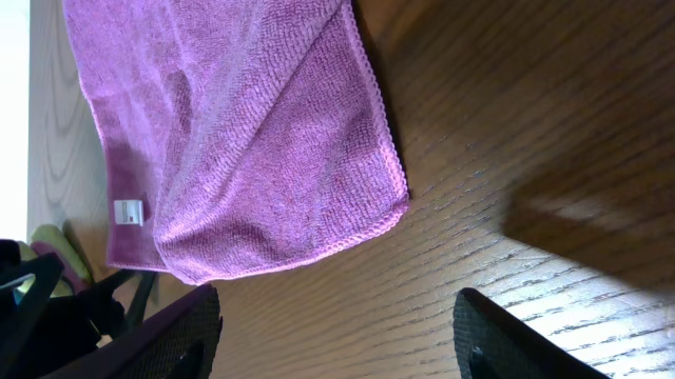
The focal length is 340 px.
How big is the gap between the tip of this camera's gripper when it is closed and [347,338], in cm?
8.3

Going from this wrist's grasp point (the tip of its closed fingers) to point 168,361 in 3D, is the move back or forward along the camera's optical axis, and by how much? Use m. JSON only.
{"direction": "back", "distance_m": 0.028}

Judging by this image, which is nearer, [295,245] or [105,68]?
[295,245]

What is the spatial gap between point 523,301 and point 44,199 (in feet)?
2.258

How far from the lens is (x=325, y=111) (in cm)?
13.7

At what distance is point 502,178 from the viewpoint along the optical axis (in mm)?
105

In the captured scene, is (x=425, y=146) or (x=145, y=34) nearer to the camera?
(x=425, y=146)

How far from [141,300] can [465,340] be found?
0.999 ft

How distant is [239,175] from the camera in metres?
0.175

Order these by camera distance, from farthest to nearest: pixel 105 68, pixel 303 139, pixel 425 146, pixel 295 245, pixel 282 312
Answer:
pixel 105 68
pixel 282 312
pixel 295 245
pixel 303 139
pixel 425 146

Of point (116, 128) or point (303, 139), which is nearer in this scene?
point (303, 139)

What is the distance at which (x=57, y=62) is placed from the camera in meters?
0.349

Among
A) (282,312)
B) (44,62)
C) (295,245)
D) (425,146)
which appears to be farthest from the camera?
(44,62)

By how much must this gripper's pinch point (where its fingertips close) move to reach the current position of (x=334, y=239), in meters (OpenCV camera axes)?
(0.000, -0.014, 0.046)

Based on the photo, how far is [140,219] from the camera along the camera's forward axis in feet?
0.881

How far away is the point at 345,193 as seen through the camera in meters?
0.133

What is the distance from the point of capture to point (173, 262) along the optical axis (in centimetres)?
20.0

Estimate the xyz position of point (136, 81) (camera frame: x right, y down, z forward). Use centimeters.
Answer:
(-13.8, -7.4, 23.7)

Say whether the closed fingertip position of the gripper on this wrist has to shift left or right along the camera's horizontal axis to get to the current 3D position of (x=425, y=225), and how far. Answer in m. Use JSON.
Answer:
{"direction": "right", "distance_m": 0.034}

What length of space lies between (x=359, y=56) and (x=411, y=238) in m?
0.070

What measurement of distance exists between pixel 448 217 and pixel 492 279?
2.5cm

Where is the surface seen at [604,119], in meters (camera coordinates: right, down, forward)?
(0.069, -0.017, 0.086)

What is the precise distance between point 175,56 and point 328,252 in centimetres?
14.6

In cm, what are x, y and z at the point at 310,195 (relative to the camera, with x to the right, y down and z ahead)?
(-1.1, 0.3, 15.4)

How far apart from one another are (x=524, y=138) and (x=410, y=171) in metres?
0.039

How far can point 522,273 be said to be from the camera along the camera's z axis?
0.354ft

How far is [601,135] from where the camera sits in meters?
0.087
